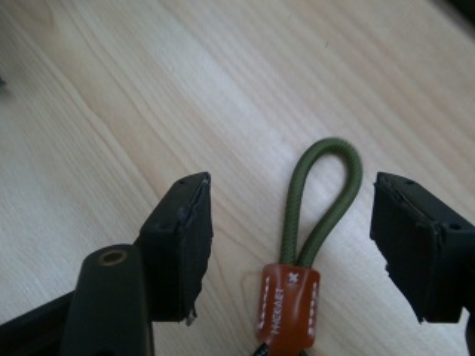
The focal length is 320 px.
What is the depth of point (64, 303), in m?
0.06
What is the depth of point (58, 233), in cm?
15.2
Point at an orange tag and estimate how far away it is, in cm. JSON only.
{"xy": [288, 301], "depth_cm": 13.6}
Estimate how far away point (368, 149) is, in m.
0.16
